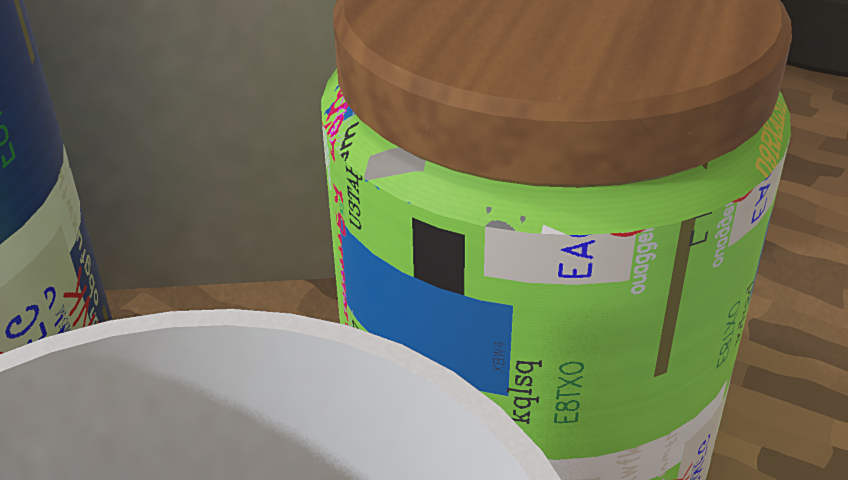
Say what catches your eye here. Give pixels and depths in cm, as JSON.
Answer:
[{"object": "jar", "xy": [562, 207], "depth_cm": 15.2}]

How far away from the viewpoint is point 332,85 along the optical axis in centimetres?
18.7

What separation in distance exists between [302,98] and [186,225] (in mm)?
53

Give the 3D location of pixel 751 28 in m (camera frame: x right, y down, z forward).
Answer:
(0.054, -0.035, 0.162)

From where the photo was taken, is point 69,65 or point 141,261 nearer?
point 69,65

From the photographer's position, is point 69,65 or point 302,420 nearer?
point 302,420

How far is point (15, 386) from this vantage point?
11.9 cm

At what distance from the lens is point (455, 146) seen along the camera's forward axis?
0.151 m

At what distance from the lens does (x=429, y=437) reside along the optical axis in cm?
12.0

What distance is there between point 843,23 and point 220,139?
0.247 m

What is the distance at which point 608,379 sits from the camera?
0.171 metres

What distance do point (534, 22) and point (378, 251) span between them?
0.047 m

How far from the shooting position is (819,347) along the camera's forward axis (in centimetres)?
26.9

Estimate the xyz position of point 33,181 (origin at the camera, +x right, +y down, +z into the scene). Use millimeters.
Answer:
(-74, -11, 187)

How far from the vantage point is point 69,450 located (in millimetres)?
129

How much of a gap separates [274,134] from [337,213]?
88 millimetres

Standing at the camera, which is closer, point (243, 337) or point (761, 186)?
point (243, 337)

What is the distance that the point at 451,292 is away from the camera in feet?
0.540
